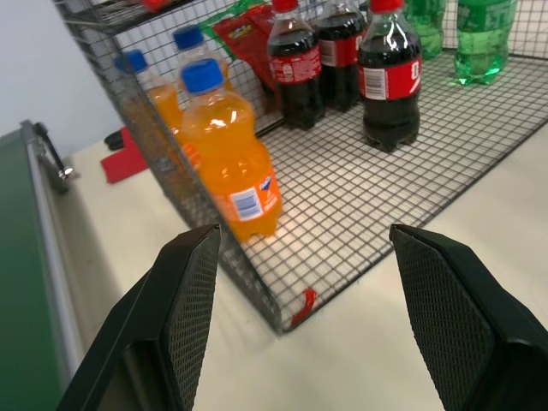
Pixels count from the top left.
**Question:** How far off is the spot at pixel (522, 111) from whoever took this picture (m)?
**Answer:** It's 0.374 m away.

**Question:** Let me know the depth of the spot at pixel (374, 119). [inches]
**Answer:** 13.8 in.

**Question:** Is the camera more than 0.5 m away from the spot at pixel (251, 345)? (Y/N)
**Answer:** N

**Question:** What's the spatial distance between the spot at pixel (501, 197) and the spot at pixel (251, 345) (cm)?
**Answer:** The distance is about 24.1 cm.

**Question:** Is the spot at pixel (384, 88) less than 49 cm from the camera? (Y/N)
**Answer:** Y

